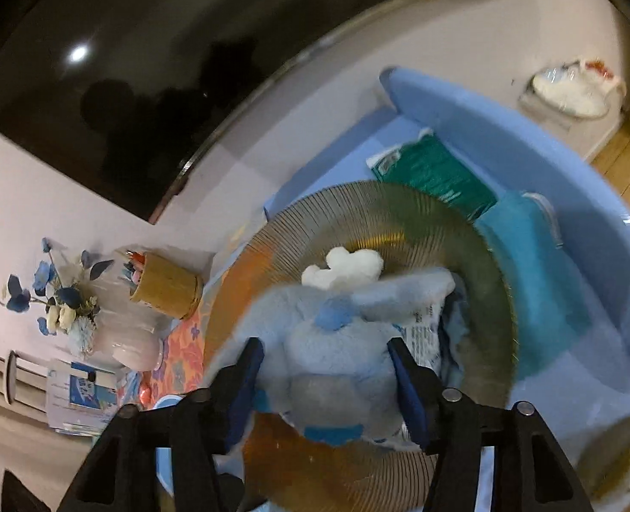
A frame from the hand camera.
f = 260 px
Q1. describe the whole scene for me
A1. A black gripper is at a light blue plush toy that sits over a ribbed, see-through amber bowl, with a small white object and a printed packet also in the bowl. The bowl is on a light blue tray-like surface with a green packet and a teal cloth next to it. Around it there's a dark screen, a vase of blue and white flowers and a cup holding pens or similar items.

Q2. whats closer to the camera the teal cloth at 525,238 or the surface at 299,223
Reply in plain English.
A2. Checking the teal cloth at 525,238 against the surface at 299,223, the one with less depth is the teal cloth at 525,238.

Q3. Quick one: depth of the surface at 445,363? Reply in plain English.
A3. From where the picture was taken, the surface at 445,363 is about 5.9 in away.

Q4. What's the z-distance of the green packet at 435,174 from the camera? Reply in plain English.
A4. The z-distance from the camera to the green packet at 435,174 is 9.5 in.

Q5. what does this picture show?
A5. A wrist camera view of a black two-fingered gripper at a light blue stuffed toy over a translucent ribbed bowl, with household items around it.

